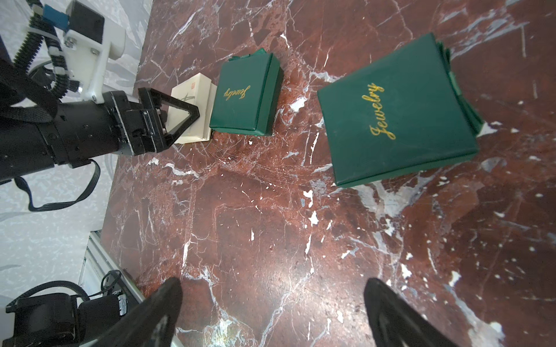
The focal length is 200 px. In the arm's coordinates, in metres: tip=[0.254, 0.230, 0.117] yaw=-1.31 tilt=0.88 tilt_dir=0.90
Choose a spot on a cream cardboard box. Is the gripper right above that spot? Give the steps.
Cream cardboard box: pixel (195, 90)
Going straight down, the gripper lands at: (341, 254)
Gap right in the picture ≈ -0.180 m
Gap up in the picture ≈ 0.198 m
Picture right, in the arm's axes = (cos(yaw), sin(yaw)) = (cos(-1.31), sin(-1.31)) = (0.258, -0.966)
Picture up, in the arm's axes = (-sin(yaw), cos(yaw)) = (0.966, 0.258)
Move = gap right × picture right + gap up × picture up = -0.180 × (0.258, -0.966) + 0.198 × (0.966, 0.258) = (0.145, 0.225) m
Target = tip + move = (0.254, 0.230) + (0.145, 0.225) = (0.399, 0.455) m
Distance to move = √(0.145² + 0.225²) = 0.268 m
Lined up (within 0.02 m)? 0.268 ≥ 0.02, so no
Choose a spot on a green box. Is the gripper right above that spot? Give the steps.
Green box: pixel (252, 75)
Going straight down, the gripper lands at: (341, 254)
Gap right in the picture ≈ -0.080 m
Gap up in the picture ≈ 0.185 m
Picture right, in the arm's axes = (cos(yaw), sin(yaw)) = (cos(-1.31), sin(-1.31)) = (0.258, -0.966)
Picture up, in the arm's axes = (-sin(yaw), cos(yaw)) = (0.966, 0.258)
Move = gap right × picture right + gap up × picture up = -0.080 × (0.258, -0.966) + 0.185 × (0.966, 0.258) = (0.158, 0.125) m
Target = tip + move = (0.254, 0.230) + (0.158, 0.125) = (0.412, 0.355) m
Distance to move = √(0.158² + 0.125²) = 0.201 m
Lined up (within 0.02 m)? 0.201 ≥ 0.02, so no
